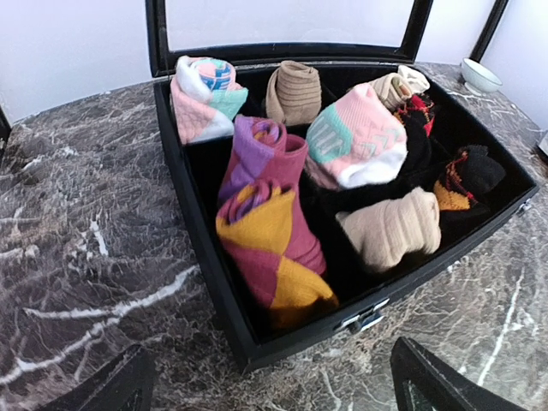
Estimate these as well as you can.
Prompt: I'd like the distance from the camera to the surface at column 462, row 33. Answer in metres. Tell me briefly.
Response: 0.607 m, roughly.

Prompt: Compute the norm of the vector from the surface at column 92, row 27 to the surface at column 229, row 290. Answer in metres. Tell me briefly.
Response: 0.397 m

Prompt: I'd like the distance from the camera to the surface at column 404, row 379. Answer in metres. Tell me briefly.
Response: It's about 0.080 m away.

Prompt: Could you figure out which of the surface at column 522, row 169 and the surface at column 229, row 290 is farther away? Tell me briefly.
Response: That would be the surface at column 522, row 169.

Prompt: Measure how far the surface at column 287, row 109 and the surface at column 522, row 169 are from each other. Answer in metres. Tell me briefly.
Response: The distance is about 0.279 m.

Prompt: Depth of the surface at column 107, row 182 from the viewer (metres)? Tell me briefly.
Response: The camera is 0.260 m from the surface at column 107, row 182.

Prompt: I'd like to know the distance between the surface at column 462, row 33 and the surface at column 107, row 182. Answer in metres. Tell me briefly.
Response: 0.923 m or so.

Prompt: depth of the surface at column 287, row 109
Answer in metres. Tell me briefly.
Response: 0.276 m from the camera.

